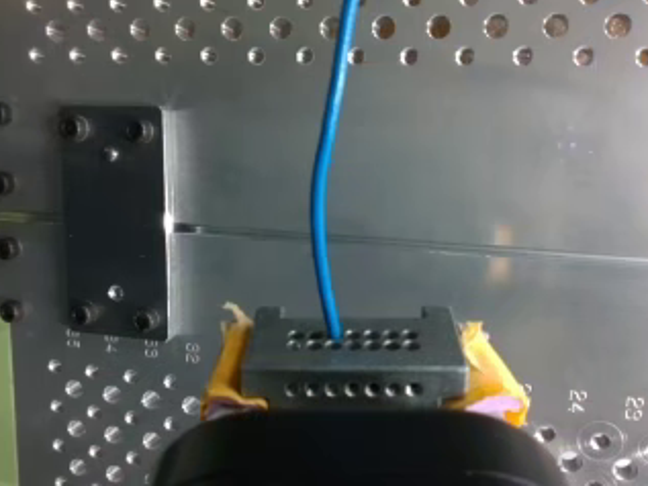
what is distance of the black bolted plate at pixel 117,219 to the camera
Roughly 26.4 centimetres
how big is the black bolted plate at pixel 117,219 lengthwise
Roughly 9.8 centimetres
